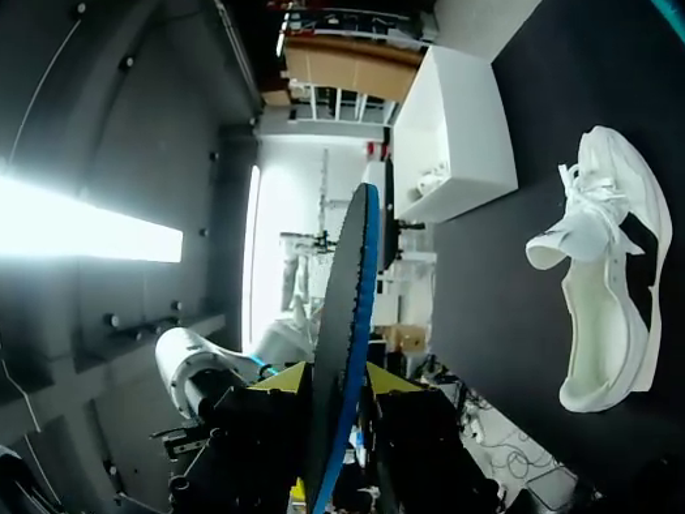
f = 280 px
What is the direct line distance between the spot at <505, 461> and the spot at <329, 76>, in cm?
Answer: 421.5 centimetres
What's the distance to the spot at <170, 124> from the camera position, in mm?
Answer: 2823 millimetres
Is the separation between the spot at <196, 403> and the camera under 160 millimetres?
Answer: Nope
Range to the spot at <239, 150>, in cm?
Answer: 468.4 centimetres
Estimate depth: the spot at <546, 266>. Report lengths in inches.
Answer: 7.6 inches
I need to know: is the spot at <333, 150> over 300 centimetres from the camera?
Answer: Yep
